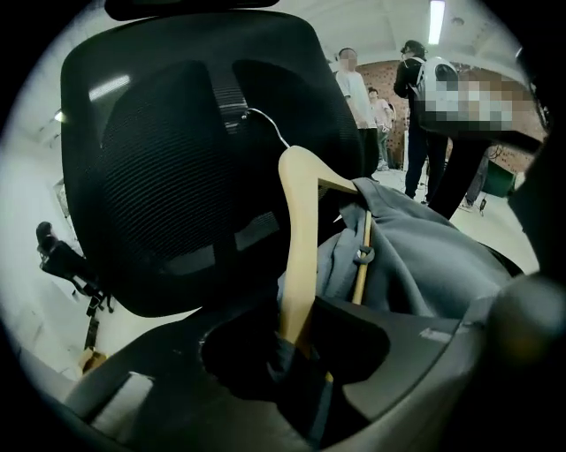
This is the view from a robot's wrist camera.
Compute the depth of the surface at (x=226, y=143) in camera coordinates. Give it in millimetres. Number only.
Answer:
112
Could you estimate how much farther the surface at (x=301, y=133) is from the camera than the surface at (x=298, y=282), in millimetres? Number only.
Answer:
70
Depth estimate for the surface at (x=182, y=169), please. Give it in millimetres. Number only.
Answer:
97
